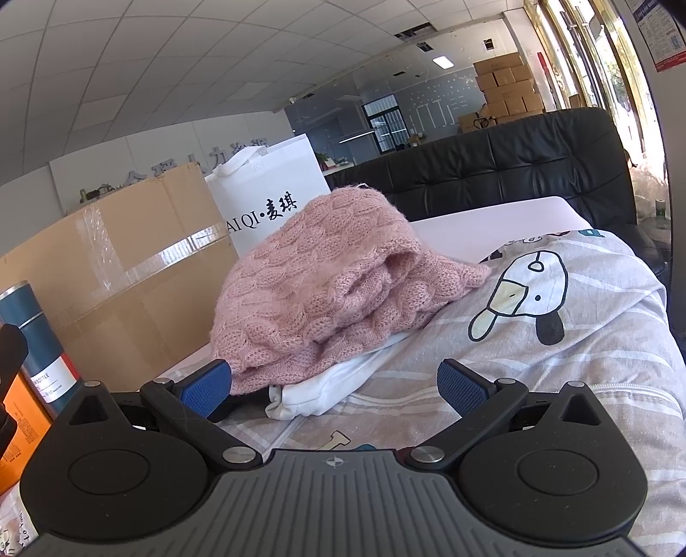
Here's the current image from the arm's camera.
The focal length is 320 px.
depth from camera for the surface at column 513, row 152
112.2 cm from the camera.
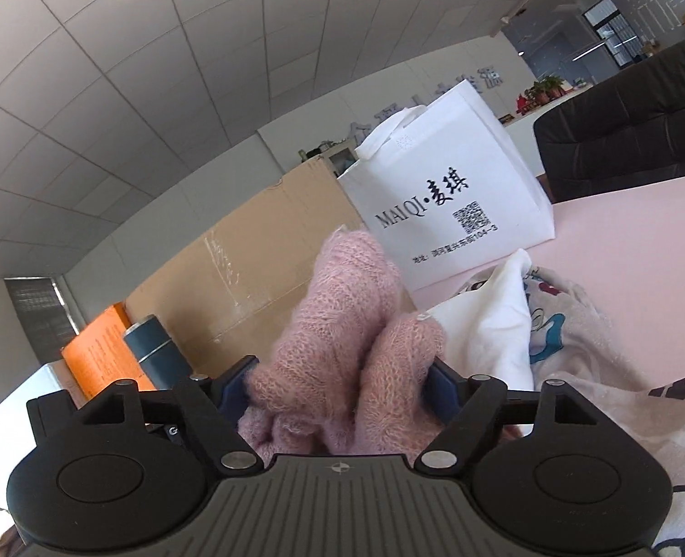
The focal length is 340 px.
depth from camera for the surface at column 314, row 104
392.2 cm from the camera.
